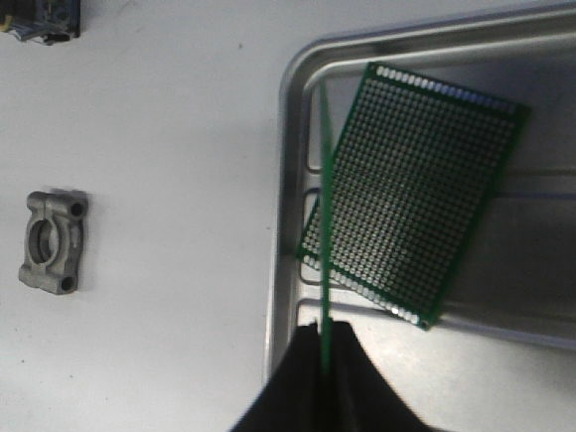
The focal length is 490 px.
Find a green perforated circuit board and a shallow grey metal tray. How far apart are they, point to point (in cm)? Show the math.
Green perforated circuit board: pixel (424, 146), depth ≈ 17.1 cm
Shallow grey metal tray: pixel (521, 376), depth ≈ 15.7 cm
Difference in the image plane ≈ 8.1 cm
Depth difference = 17.1 - 15.7 = 1.4 cm
Straight-line distance = √(difference in the image plane² + depth difference²) = √(8.1² + 1.4²) = 8.2 cm
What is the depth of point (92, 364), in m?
0.27
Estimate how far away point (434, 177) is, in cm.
16.9
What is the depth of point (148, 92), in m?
0.24
